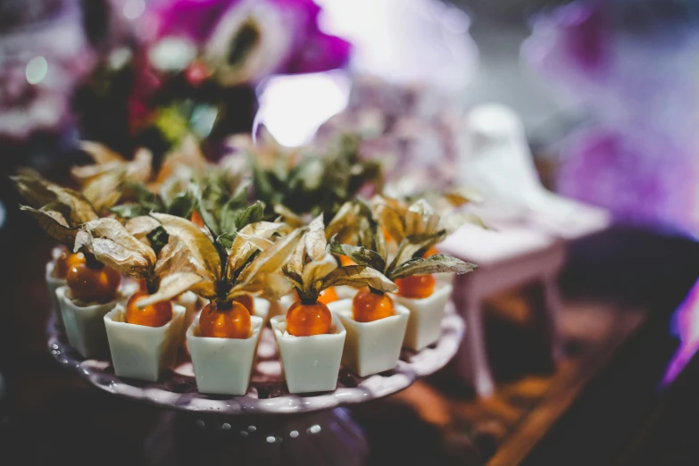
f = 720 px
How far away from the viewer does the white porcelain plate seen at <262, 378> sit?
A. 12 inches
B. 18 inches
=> A
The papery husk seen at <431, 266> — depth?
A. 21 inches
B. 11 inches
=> B
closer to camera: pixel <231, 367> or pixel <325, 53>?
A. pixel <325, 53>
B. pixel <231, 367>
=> B
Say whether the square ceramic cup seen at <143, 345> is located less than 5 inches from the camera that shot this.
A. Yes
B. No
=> B
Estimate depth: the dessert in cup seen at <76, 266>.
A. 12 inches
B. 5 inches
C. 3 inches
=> A
